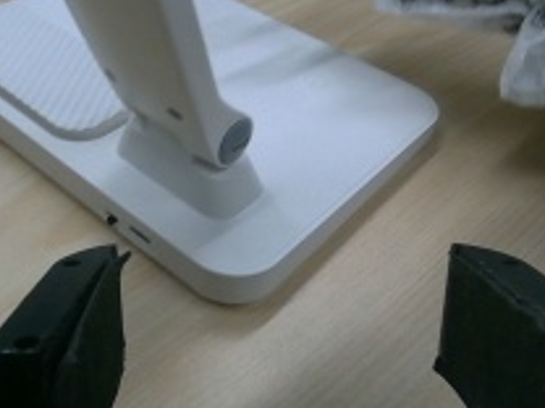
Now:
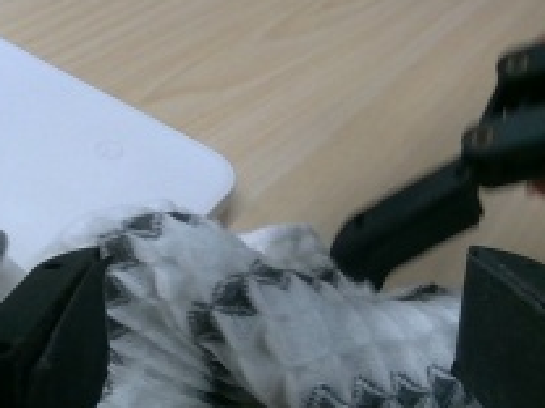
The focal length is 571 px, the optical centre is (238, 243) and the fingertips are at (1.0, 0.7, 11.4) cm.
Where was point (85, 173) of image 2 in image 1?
[298, 100]
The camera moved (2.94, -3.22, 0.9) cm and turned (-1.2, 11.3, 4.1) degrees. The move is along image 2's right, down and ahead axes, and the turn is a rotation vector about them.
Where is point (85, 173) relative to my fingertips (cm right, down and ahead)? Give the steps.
In image 1: (298, 100)
Lens distortion: small
With the camera's turn undone = (298, 100) rotated by (1.2, -11.3, -4.1) degrees = (174, 87)
Shift in x = 174 - 85 = 89 px
Pixels from centre = 174 - 238 = -64 px
Depth = (focal length · move right - pixels from centre · move ahead) / shift = (571 · 2.94 - (-64) · 0.9) / 89 = (1678.74 - (-57.6)) / 89 = 1736.34 / 89 = 19.5 cm
Right of the camera = (x - centre x) · depth / focal length = (85 - 238) · 19.5 / 571 = -5.2 cm
Down from the camera = (y - centre y) · depth / focal length = (173 - 243) · 19.5 / 571 = -2.4 cm
Offset = (right, down, depth) - fingertips = (-5.2, -2.4, 19.5) - (1.0, 0.7, 11.4) = (-6.2, -3.1, 8.1) cm
Between the fingers? no
